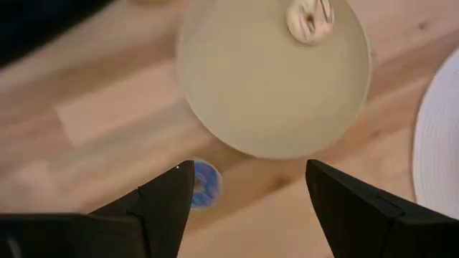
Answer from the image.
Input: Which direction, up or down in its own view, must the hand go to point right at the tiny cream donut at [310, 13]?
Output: Up
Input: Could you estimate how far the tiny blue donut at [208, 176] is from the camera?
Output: 0.232 m
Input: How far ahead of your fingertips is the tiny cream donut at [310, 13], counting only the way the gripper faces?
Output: 0.170 m
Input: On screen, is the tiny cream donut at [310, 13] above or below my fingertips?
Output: Above
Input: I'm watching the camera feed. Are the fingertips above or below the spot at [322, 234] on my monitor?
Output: Above
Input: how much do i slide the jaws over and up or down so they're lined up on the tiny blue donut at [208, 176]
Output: Left by 0.033 m and down by 0.067 m
